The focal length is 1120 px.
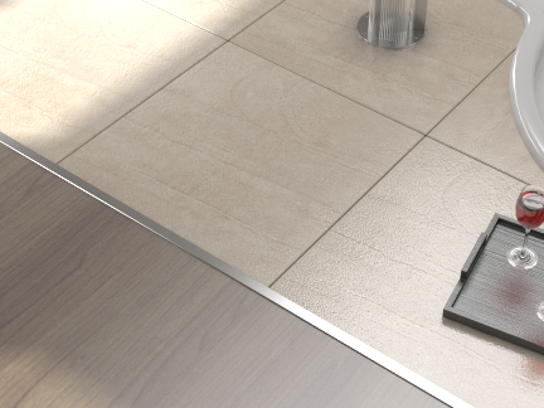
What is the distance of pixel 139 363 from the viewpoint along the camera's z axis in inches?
70.1

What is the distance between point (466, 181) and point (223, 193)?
0.45 m

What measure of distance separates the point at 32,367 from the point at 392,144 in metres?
0.79

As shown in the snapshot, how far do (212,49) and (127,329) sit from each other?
0.75m

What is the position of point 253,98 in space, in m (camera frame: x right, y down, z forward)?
(-0.04, -0.21, 2.24)

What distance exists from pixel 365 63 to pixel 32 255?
0.80 metres

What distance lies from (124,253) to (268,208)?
0.27 meters

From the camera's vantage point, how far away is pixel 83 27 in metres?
2.42

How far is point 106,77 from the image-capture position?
229cm

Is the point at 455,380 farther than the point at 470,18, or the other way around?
the point at 470,18

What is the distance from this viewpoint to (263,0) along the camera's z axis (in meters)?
2.48

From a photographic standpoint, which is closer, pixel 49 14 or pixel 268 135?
pixel 268 135

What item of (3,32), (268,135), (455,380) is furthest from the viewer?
(3,32)

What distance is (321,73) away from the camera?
2.29m

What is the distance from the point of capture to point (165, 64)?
7.61 feet

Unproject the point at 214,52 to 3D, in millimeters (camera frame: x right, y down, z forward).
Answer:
(-119, -318, 2349)

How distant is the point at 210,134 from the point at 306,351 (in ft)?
1.82

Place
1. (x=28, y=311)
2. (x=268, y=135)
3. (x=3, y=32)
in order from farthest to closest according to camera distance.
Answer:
(x=3, y=32) > (x=268, y=135) > (x=28, y=311)

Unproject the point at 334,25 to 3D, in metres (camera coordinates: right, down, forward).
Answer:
(0.14, -0.39, 2.41)

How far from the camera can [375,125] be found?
7.13ft

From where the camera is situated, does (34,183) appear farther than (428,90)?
No

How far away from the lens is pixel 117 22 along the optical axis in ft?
7.97

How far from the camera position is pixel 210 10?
246 cm
